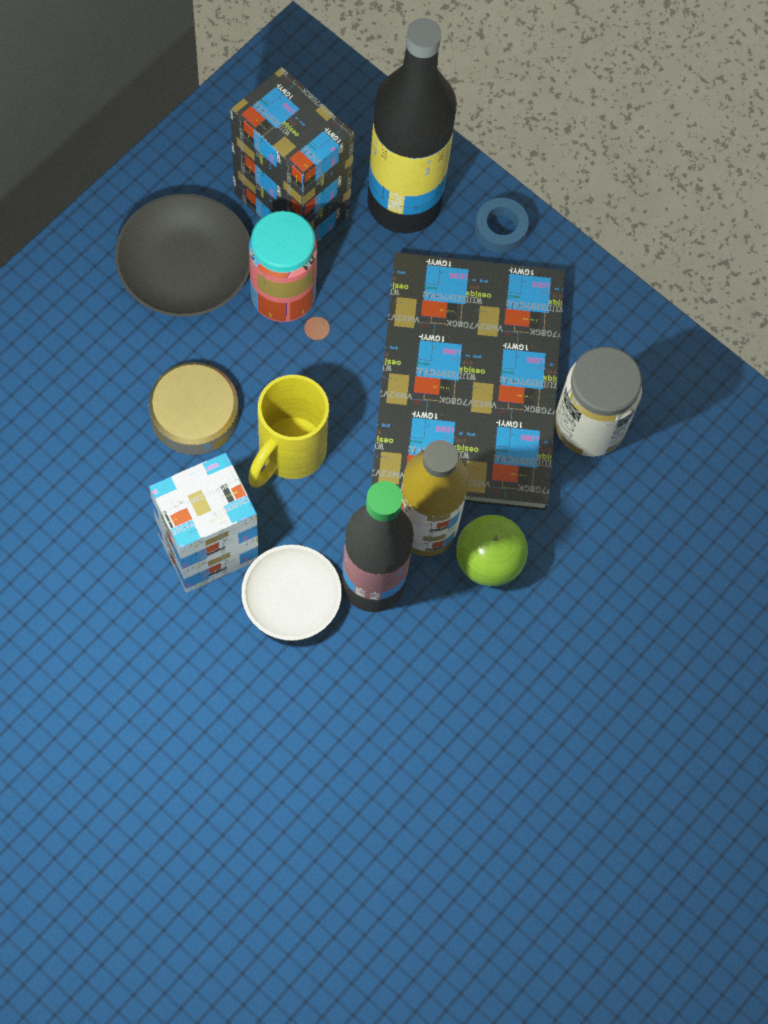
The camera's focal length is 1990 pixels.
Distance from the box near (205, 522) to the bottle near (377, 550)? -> 0.16 meters.
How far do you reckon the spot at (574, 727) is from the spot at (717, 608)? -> 0.18 meters.
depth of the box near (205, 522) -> 1.75 meters.
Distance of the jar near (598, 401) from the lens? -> 1.83 meters.
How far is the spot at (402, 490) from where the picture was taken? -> 1.79 meters.
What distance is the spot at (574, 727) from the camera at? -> 1.84 meters.
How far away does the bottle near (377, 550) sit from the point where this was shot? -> 1.72 meters.
